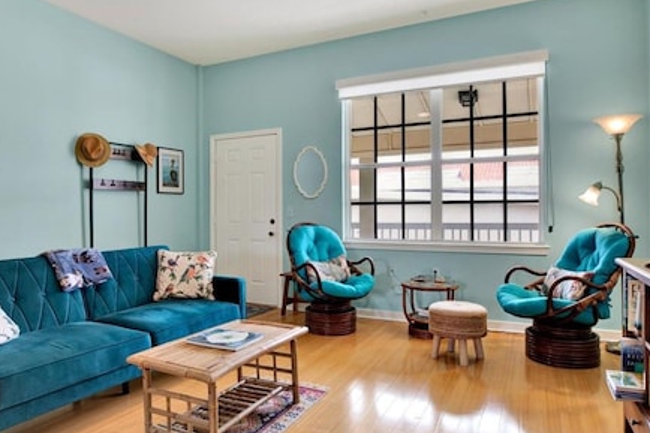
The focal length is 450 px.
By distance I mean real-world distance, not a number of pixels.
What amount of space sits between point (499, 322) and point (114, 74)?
4.49 metres

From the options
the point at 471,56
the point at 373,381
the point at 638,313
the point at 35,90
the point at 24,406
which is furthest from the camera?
the point at 471,56

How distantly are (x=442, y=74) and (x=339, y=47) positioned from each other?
1177 millimetres

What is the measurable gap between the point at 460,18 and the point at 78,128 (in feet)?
12.4

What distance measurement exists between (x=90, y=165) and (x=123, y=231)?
2.59 feet

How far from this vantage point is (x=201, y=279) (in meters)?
3.43

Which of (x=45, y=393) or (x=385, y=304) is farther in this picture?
(x=385, y=304)

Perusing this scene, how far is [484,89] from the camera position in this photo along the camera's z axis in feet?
14.6

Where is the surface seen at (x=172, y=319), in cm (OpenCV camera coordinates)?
(-100, 68, 289)

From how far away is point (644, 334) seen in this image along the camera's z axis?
217 cm

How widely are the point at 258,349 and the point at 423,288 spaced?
6.99 ft

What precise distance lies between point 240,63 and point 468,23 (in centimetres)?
260

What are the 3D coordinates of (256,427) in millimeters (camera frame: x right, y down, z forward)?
(-356, 1083, 2292)

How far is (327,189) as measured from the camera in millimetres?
4976

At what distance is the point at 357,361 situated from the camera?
11.1 feet

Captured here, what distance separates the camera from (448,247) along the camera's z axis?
445 cm

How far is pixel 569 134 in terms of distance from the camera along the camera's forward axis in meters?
4.10

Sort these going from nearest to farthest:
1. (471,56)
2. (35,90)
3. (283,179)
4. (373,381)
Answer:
(373,381), (35,90), (471,56), (283,179)

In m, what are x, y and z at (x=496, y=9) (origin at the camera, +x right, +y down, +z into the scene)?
(1.56, -1.91, 4.31)

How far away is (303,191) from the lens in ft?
16.7

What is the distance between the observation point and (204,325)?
10.2ft

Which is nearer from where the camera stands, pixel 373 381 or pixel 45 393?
pixel 45 393

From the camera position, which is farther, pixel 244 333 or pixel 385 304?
pixel 385 304
